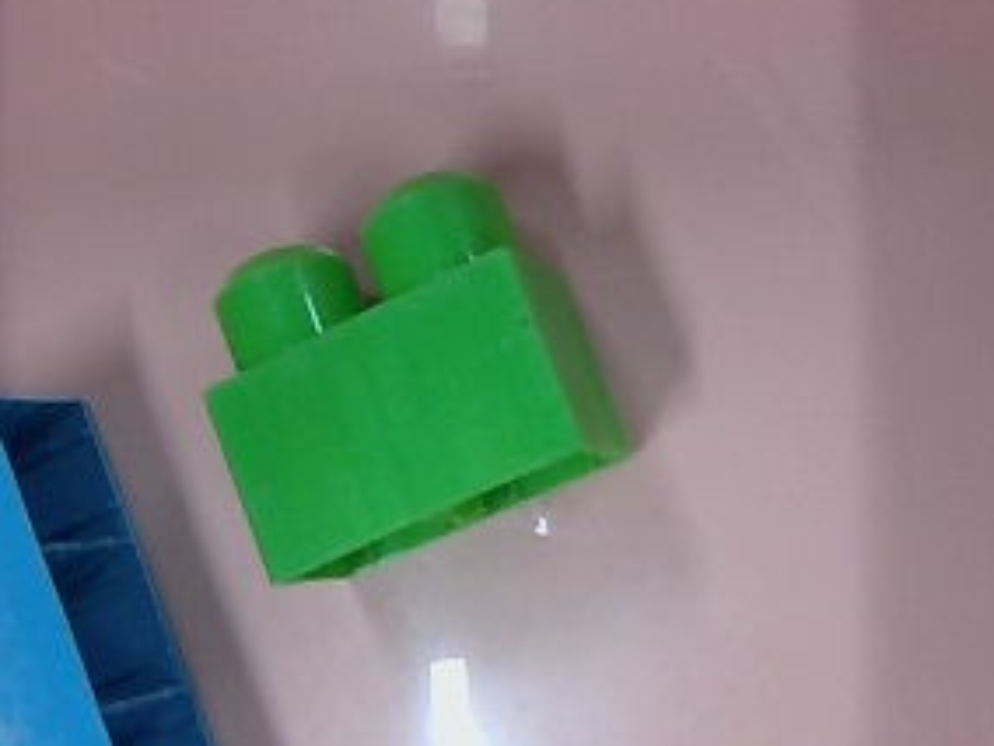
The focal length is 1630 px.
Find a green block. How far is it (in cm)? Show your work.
Position in the image: (421, 408)
Edges: (222, 446), (569, 297)
Span in the image = √((569 − 222)² + (446 − 297)²) = 378 px
True span ≈ 6.8 cm
Depth = focal length × true span ÷ span in the image = 1630 × 6.8 ÷ 378 = 29.3 cm
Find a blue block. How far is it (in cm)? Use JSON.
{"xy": [33, 688], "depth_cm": 30.3}
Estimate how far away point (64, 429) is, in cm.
33.1
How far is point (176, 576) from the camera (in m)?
0.336
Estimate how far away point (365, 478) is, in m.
0.285
